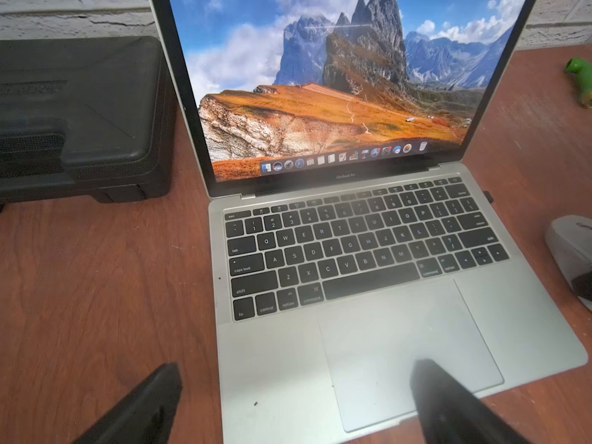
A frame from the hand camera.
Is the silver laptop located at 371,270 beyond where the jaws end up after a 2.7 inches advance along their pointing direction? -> Yes.
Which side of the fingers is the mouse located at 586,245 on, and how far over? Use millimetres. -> Right: 283 millimetres.
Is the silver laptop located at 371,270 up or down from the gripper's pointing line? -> Down.
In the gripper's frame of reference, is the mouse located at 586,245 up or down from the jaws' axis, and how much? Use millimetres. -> Down: 36 millimetres.
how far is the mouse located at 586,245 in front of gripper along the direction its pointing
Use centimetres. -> 14.9 centimetres.
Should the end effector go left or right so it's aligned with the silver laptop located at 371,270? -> Right.
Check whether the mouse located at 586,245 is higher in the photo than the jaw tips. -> Yes.
